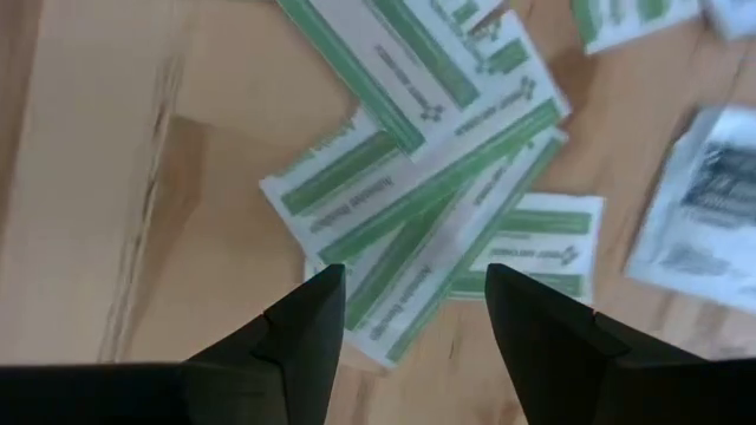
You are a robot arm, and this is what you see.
When pixel columns are numbered from the left, which object has the smaller column index, the green-striped strip at (326, 37) or the green-and-white packet at (616, 21)?
the green-striped strip
If the green-and-white strip at (541, 242) got shoved away from the green-striped strip at (326, 37), would it move to the right from the camera's view?
yes
If you cut the picture in two and binned the half with the green-and-white strip at (541, 242), which half, right or left, did you bin?
right
Poking the green-and-white packet at (616, 21) so it moves away from the image's vertical centre line: right or left side?
left
